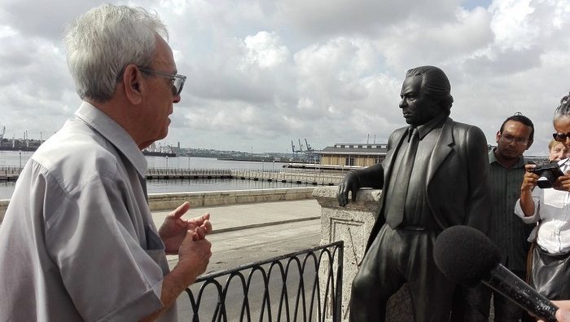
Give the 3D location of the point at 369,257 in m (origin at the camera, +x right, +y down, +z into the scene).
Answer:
(0.59, 0.68, 2.91)

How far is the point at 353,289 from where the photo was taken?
114 inches

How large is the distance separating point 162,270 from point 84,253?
1.05ft

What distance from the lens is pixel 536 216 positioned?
10.1 feet

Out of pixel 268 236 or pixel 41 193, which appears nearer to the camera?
pixel 41 193

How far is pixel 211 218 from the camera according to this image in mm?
12195

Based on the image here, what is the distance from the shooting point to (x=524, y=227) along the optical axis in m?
3.39

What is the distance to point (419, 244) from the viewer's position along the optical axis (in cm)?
268

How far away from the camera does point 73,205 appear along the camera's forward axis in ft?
3.71

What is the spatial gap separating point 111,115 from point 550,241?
297 cm

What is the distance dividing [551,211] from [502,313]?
3.34 ft

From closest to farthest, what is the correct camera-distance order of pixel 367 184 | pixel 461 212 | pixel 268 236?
pixel 461 212
pixel 367 184
pixel 268 236

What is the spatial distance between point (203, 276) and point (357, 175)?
4.96 ft

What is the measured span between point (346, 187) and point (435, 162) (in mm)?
717

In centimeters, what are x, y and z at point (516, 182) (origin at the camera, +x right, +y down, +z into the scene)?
(196, 18, 350)

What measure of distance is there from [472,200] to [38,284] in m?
2.40

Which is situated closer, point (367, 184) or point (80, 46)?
point (80, 46)

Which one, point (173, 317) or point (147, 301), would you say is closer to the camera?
point (147, 301)

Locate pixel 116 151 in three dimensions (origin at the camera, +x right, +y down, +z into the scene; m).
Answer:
(-0.56, -0.03, 1.38)

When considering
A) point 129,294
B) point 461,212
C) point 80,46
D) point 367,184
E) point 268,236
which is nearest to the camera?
point 129,294

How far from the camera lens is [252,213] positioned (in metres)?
13.7

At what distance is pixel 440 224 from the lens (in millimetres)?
2635

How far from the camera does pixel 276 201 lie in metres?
17.8
